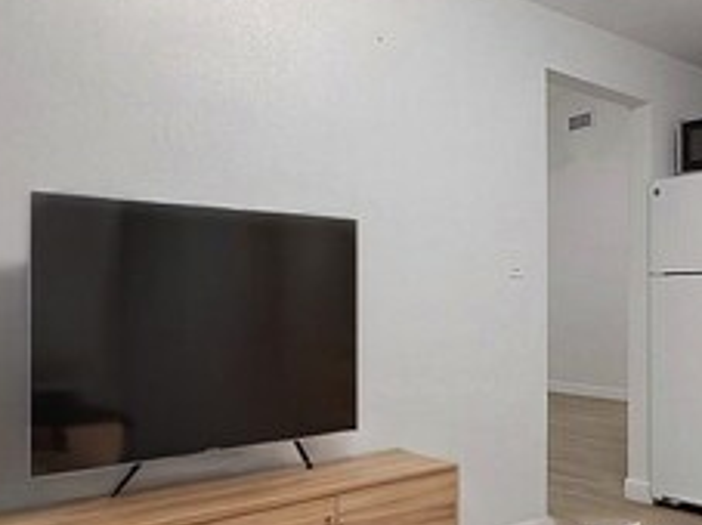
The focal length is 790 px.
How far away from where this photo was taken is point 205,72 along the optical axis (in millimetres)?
2745

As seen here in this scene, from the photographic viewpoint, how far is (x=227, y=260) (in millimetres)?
2544

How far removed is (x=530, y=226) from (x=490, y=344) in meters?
0.59

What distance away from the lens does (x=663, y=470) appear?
4.07m

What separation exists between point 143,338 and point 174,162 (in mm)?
621

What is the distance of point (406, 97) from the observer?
322 centimetres

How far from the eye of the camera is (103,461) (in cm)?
229

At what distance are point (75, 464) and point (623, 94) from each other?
316 centimetres

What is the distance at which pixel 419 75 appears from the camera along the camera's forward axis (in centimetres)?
326

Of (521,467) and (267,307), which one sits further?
(521,467)

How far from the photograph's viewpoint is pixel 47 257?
2.25 m

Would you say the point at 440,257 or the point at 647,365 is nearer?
the point at 440,257

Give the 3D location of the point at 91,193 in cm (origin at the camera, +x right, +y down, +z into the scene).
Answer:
(-74, -20, 254)

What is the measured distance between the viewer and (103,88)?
2566 mm

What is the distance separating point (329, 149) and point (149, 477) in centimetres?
129

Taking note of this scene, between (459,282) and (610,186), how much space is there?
4.63m

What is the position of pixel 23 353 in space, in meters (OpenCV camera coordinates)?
(-0.88, 0.26, 2.40)

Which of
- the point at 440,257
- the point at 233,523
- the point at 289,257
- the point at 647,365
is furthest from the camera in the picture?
the point at 647,365

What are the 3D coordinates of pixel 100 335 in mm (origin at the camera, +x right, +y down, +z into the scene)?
(-652, 202, 2311)

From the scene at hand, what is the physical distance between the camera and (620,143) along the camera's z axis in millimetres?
7400

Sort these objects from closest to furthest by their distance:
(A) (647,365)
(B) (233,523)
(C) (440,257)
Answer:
(B) (233,523) → (C) (440,257) → (A) (647,365)

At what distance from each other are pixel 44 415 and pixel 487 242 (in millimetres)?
1898

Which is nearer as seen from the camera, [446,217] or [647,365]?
[446,217]
